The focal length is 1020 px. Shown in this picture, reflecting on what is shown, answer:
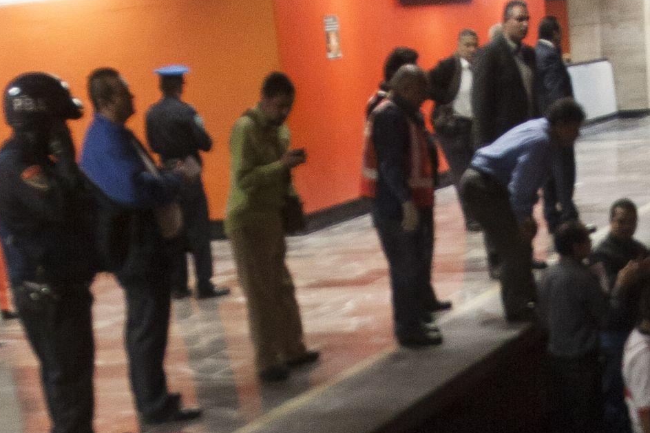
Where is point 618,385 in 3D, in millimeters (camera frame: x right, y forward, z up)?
(1809, 6150, -1048)

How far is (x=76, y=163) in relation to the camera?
4820 mm

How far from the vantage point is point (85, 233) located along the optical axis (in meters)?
4.85

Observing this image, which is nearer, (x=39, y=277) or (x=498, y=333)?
(x=39, y=277)

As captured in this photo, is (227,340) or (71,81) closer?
(227,340)

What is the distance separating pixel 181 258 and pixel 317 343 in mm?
1224

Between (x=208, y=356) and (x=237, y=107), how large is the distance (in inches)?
168

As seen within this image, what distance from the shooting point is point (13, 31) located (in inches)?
466

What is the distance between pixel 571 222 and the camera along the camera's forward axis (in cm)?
554

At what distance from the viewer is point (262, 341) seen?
20.2ft

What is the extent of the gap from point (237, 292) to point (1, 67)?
189 inches

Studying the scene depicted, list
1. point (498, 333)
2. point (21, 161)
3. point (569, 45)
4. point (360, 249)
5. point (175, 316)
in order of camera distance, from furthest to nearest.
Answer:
point (569, 45) > point (360, 249) > point (175, 316) > point (498, 333) > point (21, 161)

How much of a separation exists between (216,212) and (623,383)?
20.3 ft

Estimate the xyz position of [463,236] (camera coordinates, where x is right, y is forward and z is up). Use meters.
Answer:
(1.36, 10.01, -0.20)

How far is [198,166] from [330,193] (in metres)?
3.64

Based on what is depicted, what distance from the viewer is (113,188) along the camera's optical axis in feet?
16.6

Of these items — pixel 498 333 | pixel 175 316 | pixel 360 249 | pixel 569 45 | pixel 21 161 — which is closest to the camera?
pixel 21 161

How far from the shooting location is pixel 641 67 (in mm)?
19409

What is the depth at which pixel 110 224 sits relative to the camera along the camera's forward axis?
5125mm

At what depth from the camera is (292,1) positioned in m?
10.6

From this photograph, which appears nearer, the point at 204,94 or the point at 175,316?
the point at 175,316

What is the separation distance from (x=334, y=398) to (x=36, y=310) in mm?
1725

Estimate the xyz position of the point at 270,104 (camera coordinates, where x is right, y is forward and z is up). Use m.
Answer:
(-0.30, 5.95, 0.64)
